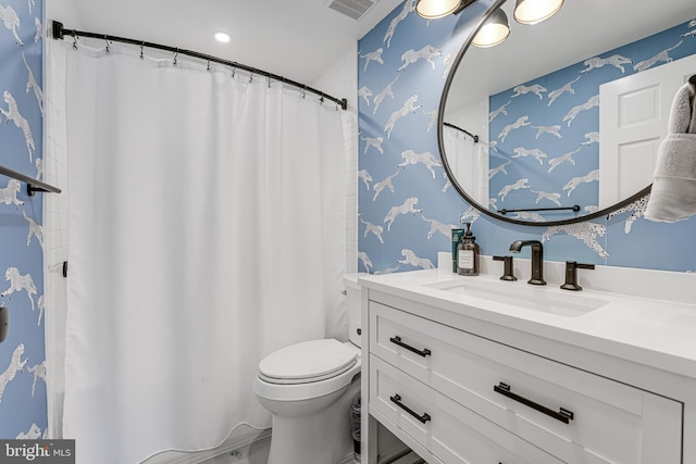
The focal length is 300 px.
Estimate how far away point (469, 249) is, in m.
1.285
